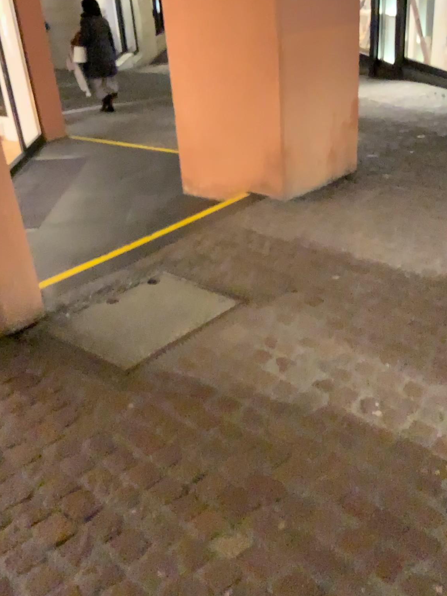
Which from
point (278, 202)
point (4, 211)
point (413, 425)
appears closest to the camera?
point (413, 425)

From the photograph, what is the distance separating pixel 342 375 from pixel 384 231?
1.56 meters

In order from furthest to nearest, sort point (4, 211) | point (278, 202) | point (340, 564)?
1. point (278, 202)
2. point (4, 211)
3. point (340, 564)

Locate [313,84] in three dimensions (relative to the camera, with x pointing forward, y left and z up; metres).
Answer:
(4.11, -0.59, 1.41)

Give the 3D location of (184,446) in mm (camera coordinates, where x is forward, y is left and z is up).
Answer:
(2046, 127, -478)

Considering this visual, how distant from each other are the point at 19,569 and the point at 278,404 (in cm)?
99

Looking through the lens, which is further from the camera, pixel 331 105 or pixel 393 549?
pixel 331 105

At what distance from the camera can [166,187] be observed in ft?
16.3

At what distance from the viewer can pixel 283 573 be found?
1601mm

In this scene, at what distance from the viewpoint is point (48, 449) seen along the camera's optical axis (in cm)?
204

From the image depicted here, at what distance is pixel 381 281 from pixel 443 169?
6.91 ft

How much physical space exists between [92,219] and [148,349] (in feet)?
6.87

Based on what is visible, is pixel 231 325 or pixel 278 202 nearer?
pixel 231 325

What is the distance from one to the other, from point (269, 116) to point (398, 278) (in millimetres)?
1495

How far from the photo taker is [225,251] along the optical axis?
11.4 ft

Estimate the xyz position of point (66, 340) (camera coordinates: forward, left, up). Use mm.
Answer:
(2685, 667, -180)

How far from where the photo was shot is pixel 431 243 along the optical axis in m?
3.51

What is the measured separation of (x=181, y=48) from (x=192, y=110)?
0.42 meters

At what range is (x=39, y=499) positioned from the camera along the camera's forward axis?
1.84 metres

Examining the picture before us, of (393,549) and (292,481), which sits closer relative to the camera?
(393,549)

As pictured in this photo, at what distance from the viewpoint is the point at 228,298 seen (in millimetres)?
2980

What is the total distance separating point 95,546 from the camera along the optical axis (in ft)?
5.51

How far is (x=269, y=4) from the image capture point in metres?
3.65
